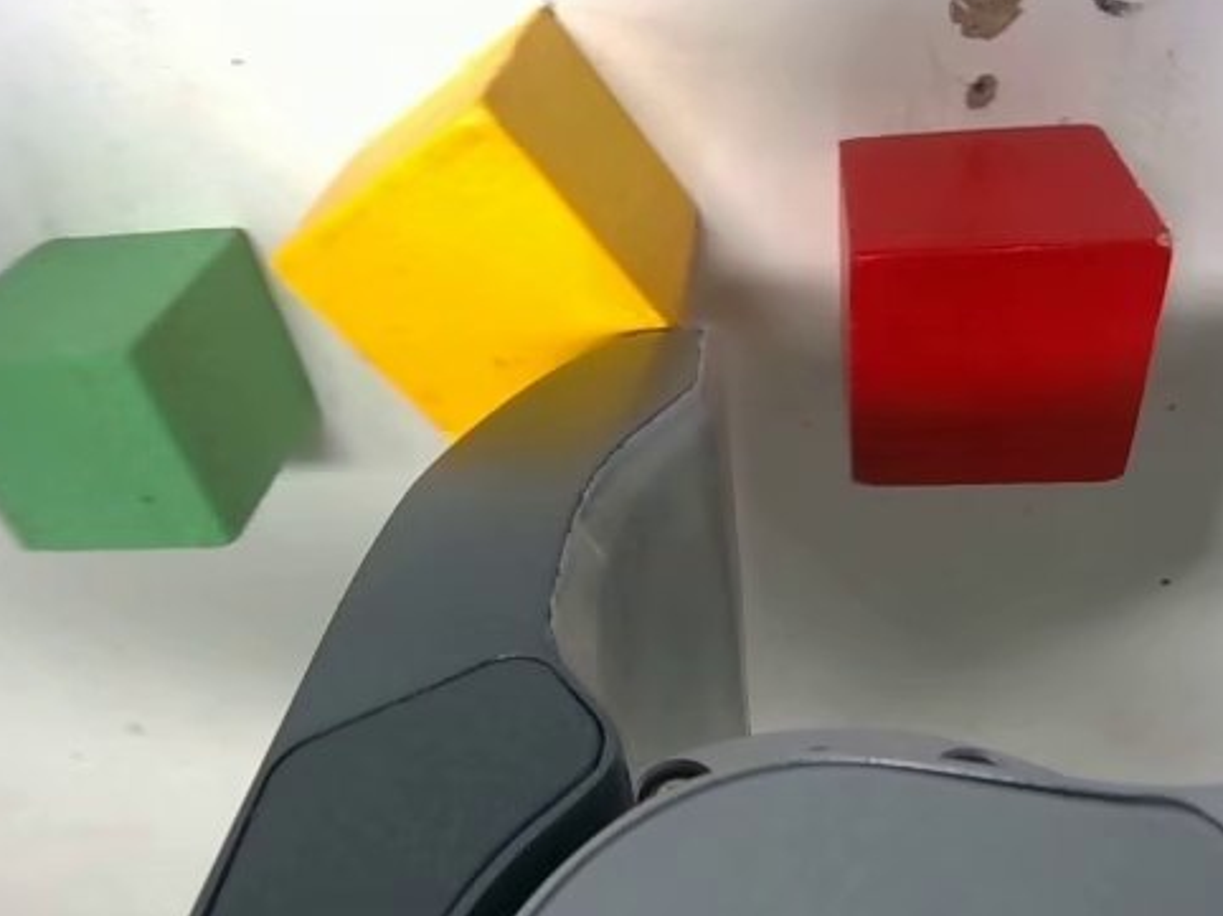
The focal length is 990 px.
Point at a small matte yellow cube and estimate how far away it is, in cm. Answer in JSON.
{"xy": [511, 229], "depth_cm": 12.6}
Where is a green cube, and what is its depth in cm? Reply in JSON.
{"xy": [117, 386], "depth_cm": 14.7}
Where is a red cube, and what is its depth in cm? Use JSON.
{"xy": [1003, 252], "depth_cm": 12.3}
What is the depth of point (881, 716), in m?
0.248
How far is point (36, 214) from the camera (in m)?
0.175
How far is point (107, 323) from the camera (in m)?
0.151
